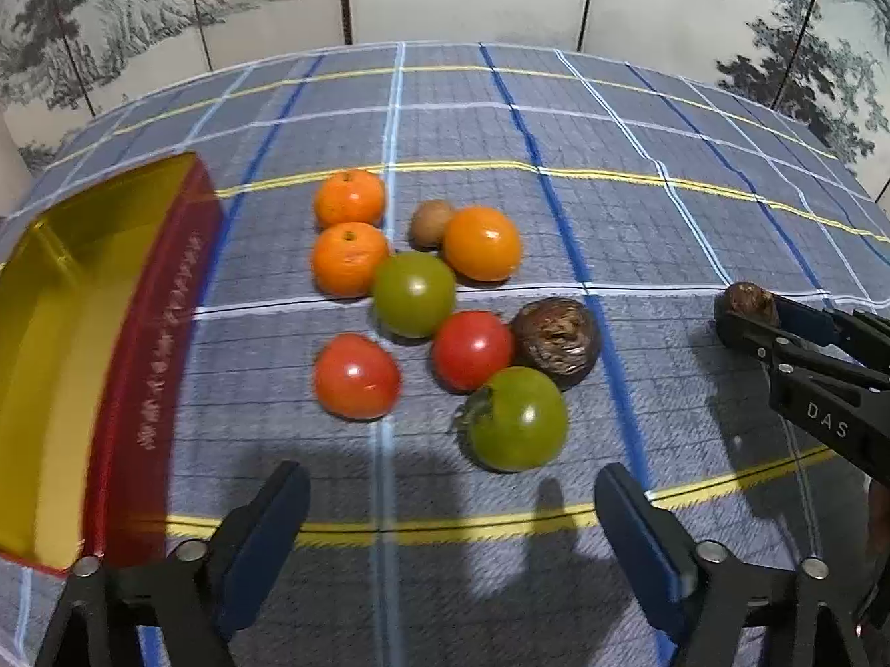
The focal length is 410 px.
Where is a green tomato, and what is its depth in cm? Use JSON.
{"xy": [414, 292], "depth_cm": 15.9}
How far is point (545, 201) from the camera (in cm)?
23.7
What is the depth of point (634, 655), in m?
0.11
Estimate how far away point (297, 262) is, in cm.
20.6
